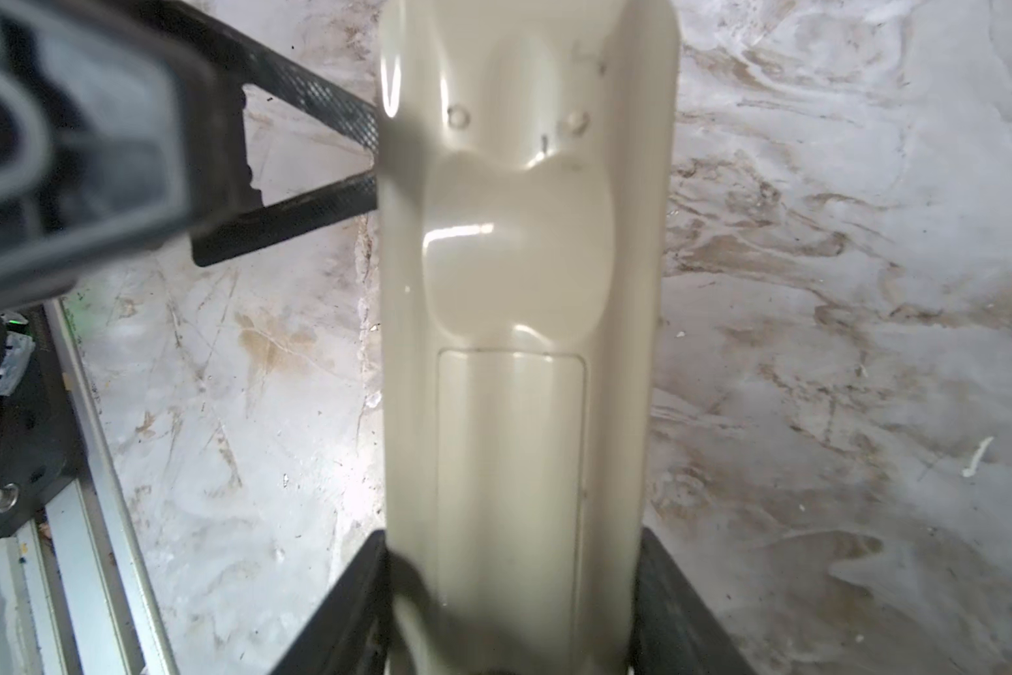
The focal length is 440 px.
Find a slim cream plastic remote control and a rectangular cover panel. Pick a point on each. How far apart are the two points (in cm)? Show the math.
Slim cream plastic remote control: at (524, 320), depth ≈ 6.8 cm
Rectangular cover panel: at (511, 455), depth ≈ 7.1 cm
Gap in the image plane ≈ 2.1 cm
Depth gap = 7.1 - 6.8 = 0.3 cm
Straight-line distance = √(gap in the image plane² + depth gap²) = √(2.1² + 0.3²) = 2.1 cm
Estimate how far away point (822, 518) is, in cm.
16.7
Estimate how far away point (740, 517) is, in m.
0.173
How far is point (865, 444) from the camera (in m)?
0.172
